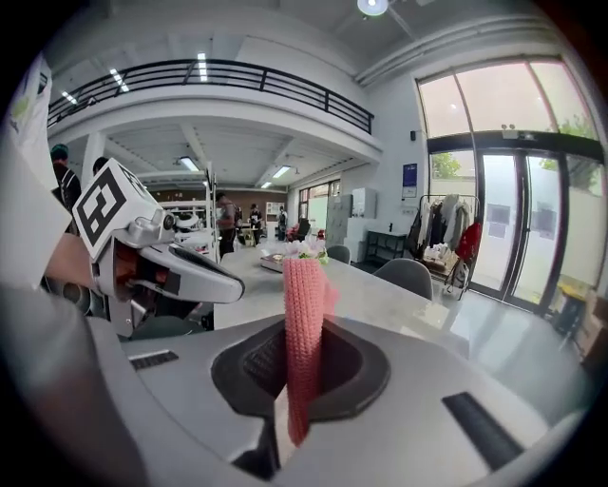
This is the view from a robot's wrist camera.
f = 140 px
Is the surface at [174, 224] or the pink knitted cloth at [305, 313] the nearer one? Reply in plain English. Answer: Of the surface at [174, 224] and the pink knitted cloth at [305, 313], the shallower in depth is the pink knitted cloth at [305, 313].
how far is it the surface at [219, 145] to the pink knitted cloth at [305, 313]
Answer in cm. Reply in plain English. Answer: Going straight from the surface at [219, 145] to the pink knitted cloth at [305, 313] covers 406 centimeters.
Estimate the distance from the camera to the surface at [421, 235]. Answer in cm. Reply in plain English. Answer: The distance between the lens and the surface at [421, 235] is 210 centimeters.
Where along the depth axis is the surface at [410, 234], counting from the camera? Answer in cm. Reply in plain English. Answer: The scene depth at the surface at [410, 234] is 237 centimeters.
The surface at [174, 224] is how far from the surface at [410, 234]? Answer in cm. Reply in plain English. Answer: In the real scene, the surface at [410, 234] and the surface at [174, 224] are separated by 400 centimeters, point to point.
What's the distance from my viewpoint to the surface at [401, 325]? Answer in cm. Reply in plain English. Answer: The distance from the camera to the surface at [401, 325] is 32 centimeters.
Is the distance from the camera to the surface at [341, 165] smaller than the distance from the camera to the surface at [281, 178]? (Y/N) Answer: Y
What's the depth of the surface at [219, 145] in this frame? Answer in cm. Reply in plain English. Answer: The z-distance from the camera to the surface at [219, 145] is 270 centimeters.
